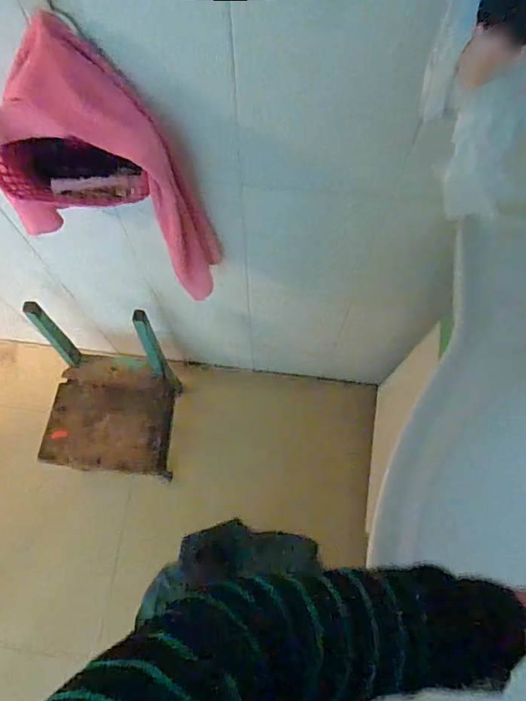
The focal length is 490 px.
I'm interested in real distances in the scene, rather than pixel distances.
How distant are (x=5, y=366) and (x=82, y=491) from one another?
0.48 metres

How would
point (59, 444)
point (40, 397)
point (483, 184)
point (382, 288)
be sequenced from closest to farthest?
1. point (483, 184)
2. point (382, 288)
3. point (59, 444)
4. point (40, 397)

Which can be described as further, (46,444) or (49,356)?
(49,356)

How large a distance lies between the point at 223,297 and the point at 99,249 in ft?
0.96

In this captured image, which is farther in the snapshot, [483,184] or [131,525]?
[131,525]

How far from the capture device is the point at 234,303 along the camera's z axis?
3.793ft

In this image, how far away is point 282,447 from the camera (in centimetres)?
144.7

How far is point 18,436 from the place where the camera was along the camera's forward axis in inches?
57.63

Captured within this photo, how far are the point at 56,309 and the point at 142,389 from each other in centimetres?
27.4

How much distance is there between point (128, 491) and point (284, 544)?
0.47 metres

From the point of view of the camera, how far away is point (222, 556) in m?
1.34

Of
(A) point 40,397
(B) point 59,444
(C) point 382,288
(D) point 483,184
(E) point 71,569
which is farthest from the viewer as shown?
(A) point 40,397

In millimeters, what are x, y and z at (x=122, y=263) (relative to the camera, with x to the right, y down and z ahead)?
(-305, -189, 1073)

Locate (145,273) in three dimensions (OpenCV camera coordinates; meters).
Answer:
(-0.264, -0.172, 1.108)

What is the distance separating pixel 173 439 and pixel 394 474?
3.144 ft

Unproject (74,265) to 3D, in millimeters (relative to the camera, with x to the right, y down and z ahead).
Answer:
(-408, -184, 1067)

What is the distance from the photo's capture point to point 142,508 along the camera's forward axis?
139.6 centimetres

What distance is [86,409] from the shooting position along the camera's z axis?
1225 mm

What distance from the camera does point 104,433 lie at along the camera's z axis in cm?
120.1

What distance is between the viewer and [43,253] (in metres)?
1.01

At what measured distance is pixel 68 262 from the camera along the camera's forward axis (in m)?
1.06

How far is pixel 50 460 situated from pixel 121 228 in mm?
598
